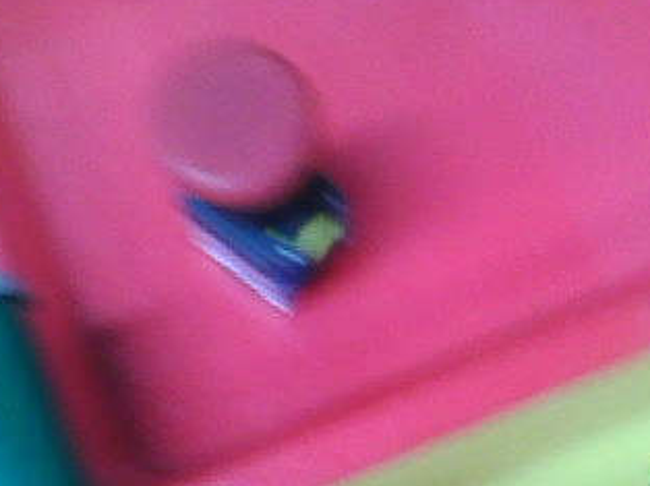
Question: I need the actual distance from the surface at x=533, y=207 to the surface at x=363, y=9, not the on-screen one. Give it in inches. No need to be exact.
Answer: 3 inches

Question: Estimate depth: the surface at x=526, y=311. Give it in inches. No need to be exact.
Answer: 11 inches

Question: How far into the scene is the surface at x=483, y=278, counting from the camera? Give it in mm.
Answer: 294 millimetres

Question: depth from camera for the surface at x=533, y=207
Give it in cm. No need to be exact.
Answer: 30 centimetres

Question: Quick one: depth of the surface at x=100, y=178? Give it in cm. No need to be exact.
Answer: 31 centimetres

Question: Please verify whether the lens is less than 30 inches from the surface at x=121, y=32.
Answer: yes

